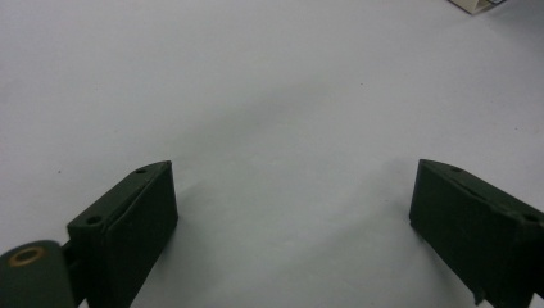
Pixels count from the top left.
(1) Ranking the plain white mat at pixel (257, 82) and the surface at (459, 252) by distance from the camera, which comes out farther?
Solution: the plain white mat at pixel (257, 82)
